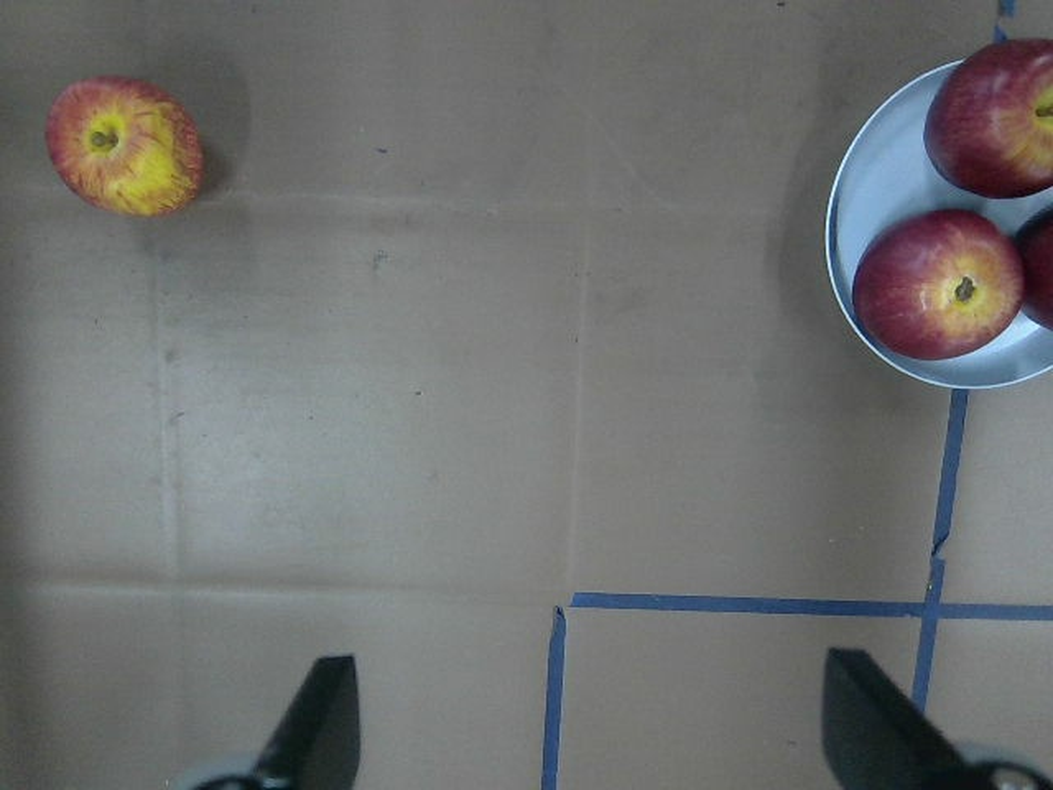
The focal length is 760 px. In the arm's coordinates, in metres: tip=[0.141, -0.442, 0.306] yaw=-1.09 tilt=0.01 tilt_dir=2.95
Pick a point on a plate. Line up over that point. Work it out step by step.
Plate: pixel (886, 181)
Where the gripper would land: (554, 439)
Offset right in the image ~ 0.194 m
Offset up in the image ~ 0.151 m
Image right, in the arm's axes = (cos(yaw), sin(yaw)) = (cos(-1.09), sin(-1.09)) = (0.462, -0.887)
Image up, in the arm's axes = (-sin(yaw), cos(yaw)) = (0.887, 0.462)
Move = offset right * image right + offset up * image up = 0.194 * (0.462, -0.887) + 0.151 * (0.887, 0.462) = (0.224, -0.102) m
Goal = tip + move = (0.141, -0.442) + (0.224, -0.102) = (0.365, -0.544) m
Distance to move = sqrt(0.224**2 + (-0.102)**2) = 0.246 m
Lined up before moving (within 0.02 m)? 0.246 >= 0.02, so no
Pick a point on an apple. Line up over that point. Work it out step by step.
Apple: pixel (122, 139)
Where the gripper would land: (554, 439)
Offset right in the image ~ -0.215 m
Offset up in the image ~ 0.167 m
Image right, in the arm's axes = (cos(yaw), sin(yaw)) = (cos(-1.09), sin(-1.09)) = (0.462, -0.887)
Image up, in the arm's axes = (-sin(yaw), cos(yaw)) = (0.887, 0.462)
Move = offset right * image right + offset up * image up = -0.215 * (0.462, -0.887) + 0.167 * (0.887, 0.462) = (0.049, 0.268) m
Goal = tip + move = (0.141, -0.442) + (0.049, 0.268) = (0.190, -0.174) m
Distance to move = sqrt(0.049**2 + 0.268**2) = 0.272 m
Lined up before moving (within 0.02 m)? 0.272 >= 0.02, so no
